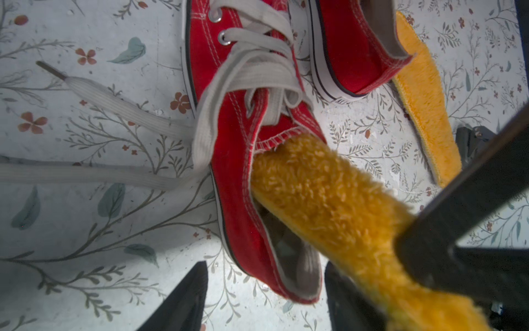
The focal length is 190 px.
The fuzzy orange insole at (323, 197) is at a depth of 7.9 centimeters.
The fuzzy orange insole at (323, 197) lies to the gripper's right.
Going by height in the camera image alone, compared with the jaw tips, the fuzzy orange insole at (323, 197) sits higher.
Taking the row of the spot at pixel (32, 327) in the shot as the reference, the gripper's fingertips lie above it.
